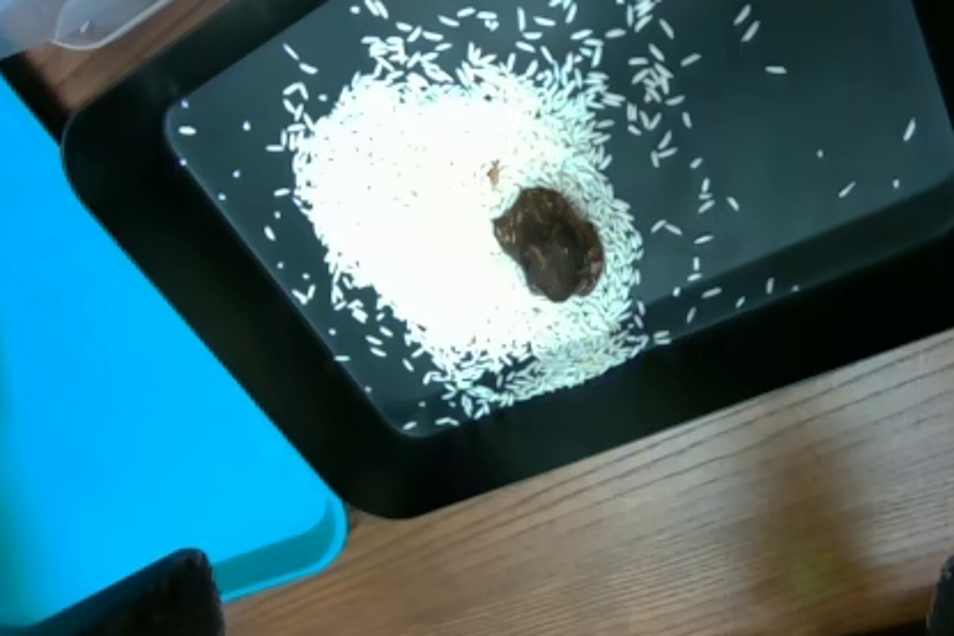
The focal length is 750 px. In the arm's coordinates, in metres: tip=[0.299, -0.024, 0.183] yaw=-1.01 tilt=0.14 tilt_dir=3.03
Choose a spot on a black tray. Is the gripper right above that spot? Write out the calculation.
Black tray: pixel (922, 233)
Going straight down, the gripper lands at: (620, 147)
Gap right in the image: about 0.106 m
Gap up in the image: about -0.027 m
Image right, in the arm's axes = (cos(yaw), sin(yaw)) = (cos(-1.01), sin(-1.01)) = (0.532, -0.847)
Image up, in the arm's axes = (-sin(yaw), cos(yaw)) = (0.847, 0.532)
Move = gap right * image right + gap up * image up = 0.106 * (0.532, -0.847) + (-0.027) * (0.847, 0.532) = (0.034, -0.104) m
Target = tip + move = (0.299, -0.024) + (0.034, -0.104) = (0.333, -0.128) m
Length of the move = sqrt(0.034^2 + (-0.104)^2) = 0.109 m
Lined up (within 0.02 m)? 0.109 >= 0.02, so no
